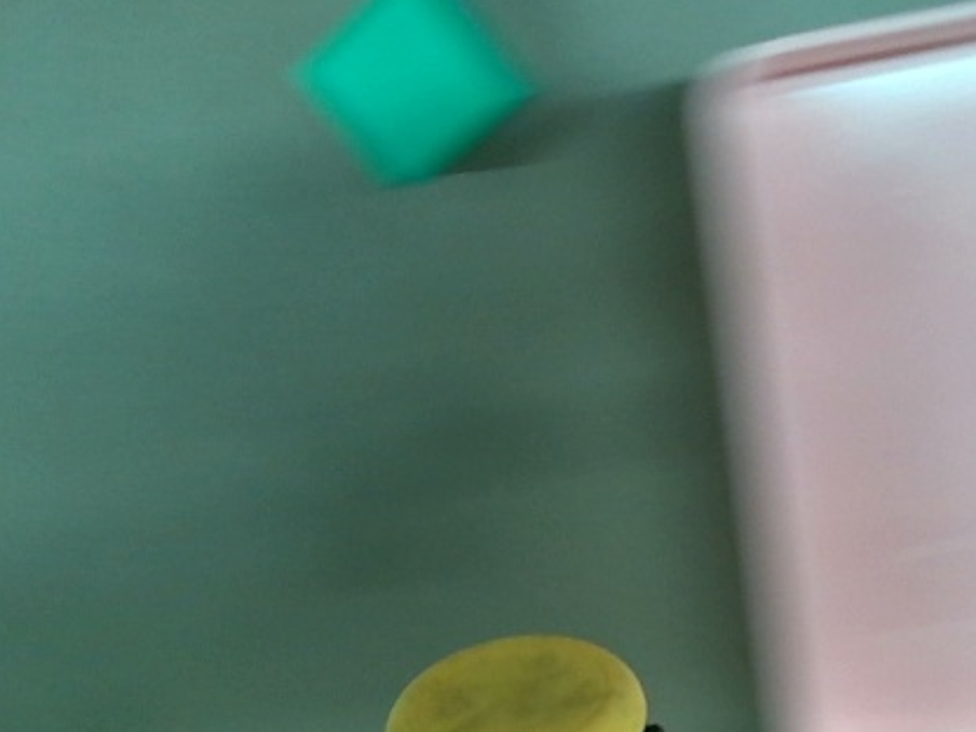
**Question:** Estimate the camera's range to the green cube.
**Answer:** 29.1 cm

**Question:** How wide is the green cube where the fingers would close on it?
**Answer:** 5.7 cm

